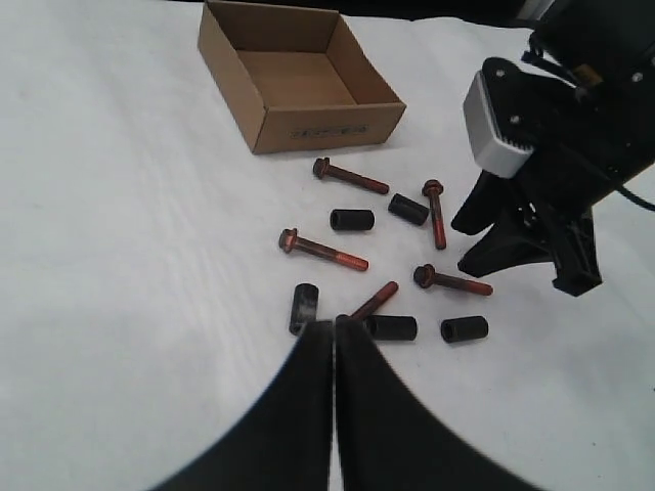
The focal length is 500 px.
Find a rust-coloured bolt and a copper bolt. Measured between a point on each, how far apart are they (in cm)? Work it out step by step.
Rust-coloured bolt: at (290, 240), depth ≈ 37.5 cm
Copper bolt: at (426, 276), depth ≈ 40.1 cm
Difference across the image ≈ 11.0 cm
Depth difference = 40.1 - 37.5 = 2.6 cm
Total distance = √(difference across the image² + depth difference²) = √(11.0² + 2.6²) = 11.3 cm
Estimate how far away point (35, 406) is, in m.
0.267
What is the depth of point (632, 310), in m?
0.488
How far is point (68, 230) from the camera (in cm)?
33.3
